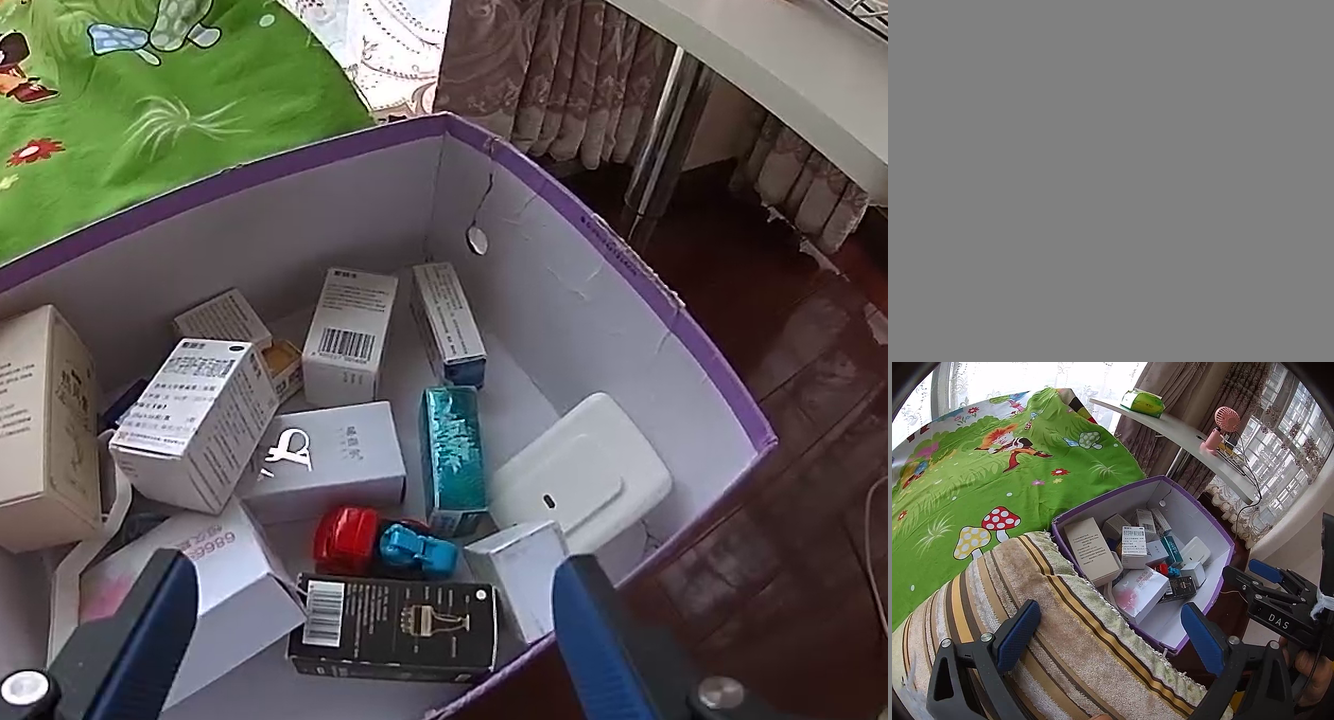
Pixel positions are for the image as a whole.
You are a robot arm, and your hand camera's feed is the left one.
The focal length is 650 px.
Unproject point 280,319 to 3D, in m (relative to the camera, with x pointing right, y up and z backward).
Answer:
(-0.096, 0.024, -0.377)

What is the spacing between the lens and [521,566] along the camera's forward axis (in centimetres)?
25.4

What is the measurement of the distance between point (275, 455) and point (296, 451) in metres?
0.01

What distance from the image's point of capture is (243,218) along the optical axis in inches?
12.26

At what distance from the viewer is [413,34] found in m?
0.99

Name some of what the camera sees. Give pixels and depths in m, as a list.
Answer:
- white desk (685, 16): 0.280 m
- purple-edged white cardboard box (675, 322): 0.271 m
- white medicine box (196, 428): 0.238 m
- teal box (453, 444): 0.311 m
- black carton (397, 628): 0.246 m
- tall beige box (18, 428): 0.220 m

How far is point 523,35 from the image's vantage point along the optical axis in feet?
3.10

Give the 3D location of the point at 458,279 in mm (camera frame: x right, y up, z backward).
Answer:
(9, 46, -376)

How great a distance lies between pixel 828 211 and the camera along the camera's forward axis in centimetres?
118.7

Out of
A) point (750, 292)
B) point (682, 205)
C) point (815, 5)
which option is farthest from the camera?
point (682, 205)

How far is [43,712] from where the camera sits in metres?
0.06

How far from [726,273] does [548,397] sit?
111.9 cm

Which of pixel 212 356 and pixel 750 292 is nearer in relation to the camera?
pixel 212 356

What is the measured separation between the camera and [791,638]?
84.0cm

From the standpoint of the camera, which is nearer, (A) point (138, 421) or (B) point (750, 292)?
(A) point (138, 421)

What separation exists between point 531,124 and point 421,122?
33.35 inches

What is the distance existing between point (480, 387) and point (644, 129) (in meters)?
1.02

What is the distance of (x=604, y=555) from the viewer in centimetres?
30.9
